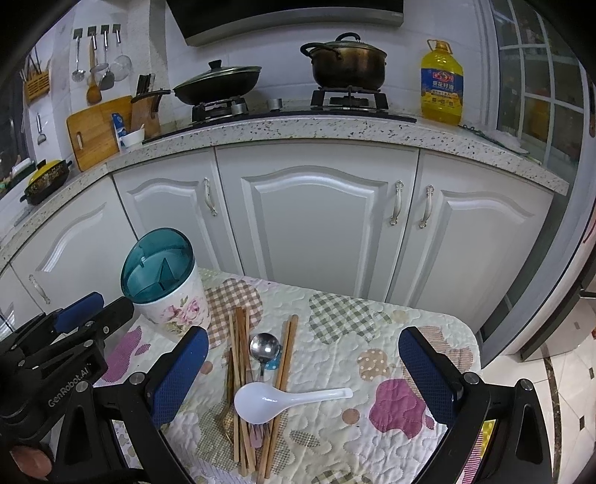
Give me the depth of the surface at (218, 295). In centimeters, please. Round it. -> approximately 39 centimeters
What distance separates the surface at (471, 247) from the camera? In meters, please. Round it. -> approximately 0.47 meters
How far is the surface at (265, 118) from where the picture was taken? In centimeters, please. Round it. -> approximately 38 centimeters
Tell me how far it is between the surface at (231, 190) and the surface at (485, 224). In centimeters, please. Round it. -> approximately 63 centimeters
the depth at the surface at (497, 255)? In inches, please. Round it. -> approximately 18 inches
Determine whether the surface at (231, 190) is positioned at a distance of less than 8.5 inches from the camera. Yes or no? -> no
